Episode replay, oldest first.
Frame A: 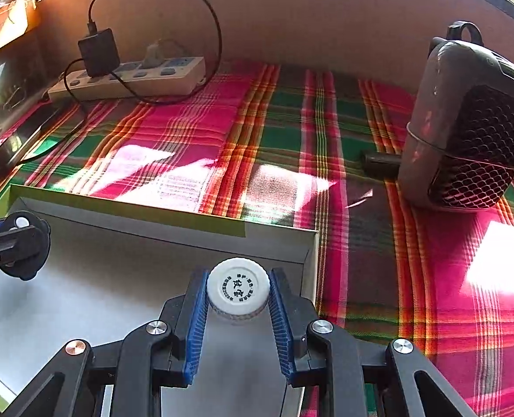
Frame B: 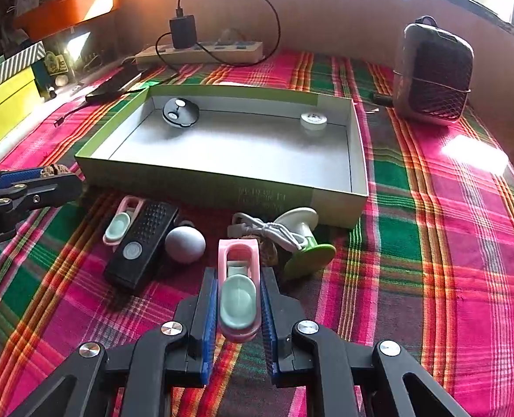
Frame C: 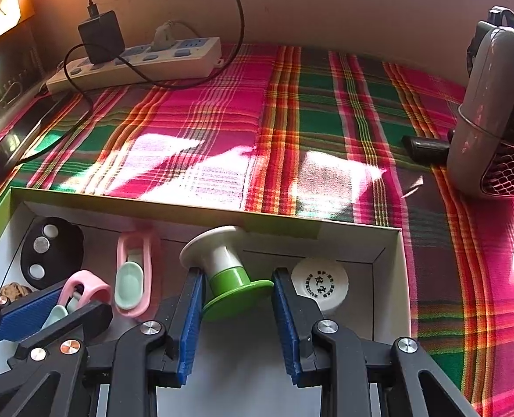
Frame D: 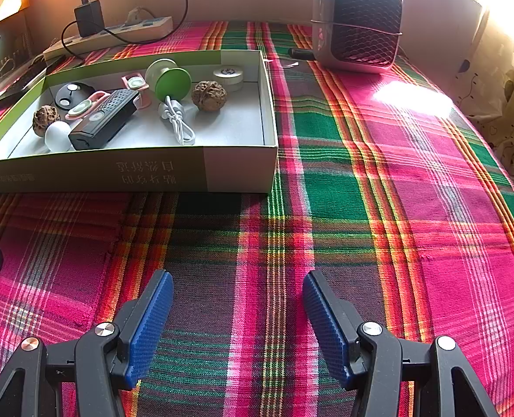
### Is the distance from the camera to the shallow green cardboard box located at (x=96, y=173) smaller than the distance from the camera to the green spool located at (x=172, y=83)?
yes

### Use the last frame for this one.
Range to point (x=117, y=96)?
18.4 cm

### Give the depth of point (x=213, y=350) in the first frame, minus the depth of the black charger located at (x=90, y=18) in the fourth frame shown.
-19.2 cm

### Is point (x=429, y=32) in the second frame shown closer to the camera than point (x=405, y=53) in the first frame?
yes

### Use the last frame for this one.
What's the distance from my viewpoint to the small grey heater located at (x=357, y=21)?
23.7 cm

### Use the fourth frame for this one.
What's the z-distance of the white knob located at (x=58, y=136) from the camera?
16.0 cm

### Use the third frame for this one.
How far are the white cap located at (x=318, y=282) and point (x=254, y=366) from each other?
4.9 cm

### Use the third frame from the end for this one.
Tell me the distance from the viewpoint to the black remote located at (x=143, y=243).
15.9 cm

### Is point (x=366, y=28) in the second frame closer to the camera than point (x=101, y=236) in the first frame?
no

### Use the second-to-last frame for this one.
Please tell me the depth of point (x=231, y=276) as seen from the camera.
10.9 cm

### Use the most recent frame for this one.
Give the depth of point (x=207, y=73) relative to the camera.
23.4 cm

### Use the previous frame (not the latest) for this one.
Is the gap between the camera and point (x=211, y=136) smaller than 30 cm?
yes

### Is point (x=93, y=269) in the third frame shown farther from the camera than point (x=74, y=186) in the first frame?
no

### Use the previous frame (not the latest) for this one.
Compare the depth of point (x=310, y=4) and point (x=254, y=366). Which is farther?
point (x=310, y=4)

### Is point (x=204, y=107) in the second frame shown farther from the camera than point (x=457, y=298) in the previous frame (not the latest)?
yes

